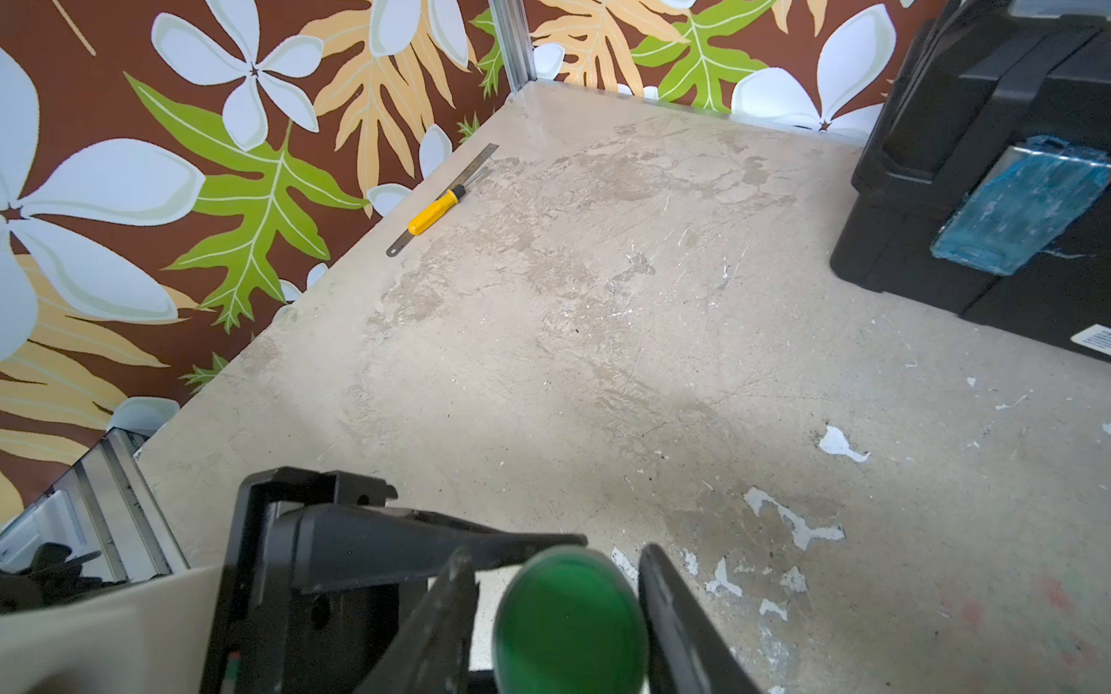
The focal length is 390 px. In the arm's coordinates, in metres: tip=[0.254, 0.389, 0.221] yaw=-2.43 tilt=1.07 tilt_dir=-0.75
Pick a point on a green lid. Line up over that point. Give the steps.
Green lid: pixel (571, 619)
Spot straight below the gripper: (555, 568)
Offset right in the image ≈ 0.005 m
Offset up in the image ≈ -0.010 m
Image right, in the arm's axes = (cos(yaw), sin(yaw)) = (cos(-2.43), sin(-2.43)) = (-0.757, -0.653)
Image up, in the arm's axes = (-sin(yaw), cos(yaw)) = (0.653, -0.757)
Move = offset right · image right + offset up · image up = 0.005 · (-0.757, -0.653) + (-0.010) · (0.653, -0.757) = (-0.010, 0.004) m
Target = tip + move = (0.254, 0.389) + (-0.010, 0.004) = (0.244, 0.393) m
Distance to move = √((-0.010)² + 0.004²) = 0.011 m
Lined up before the move (within 0.02 m)? 0.011 < 0.02, so yes
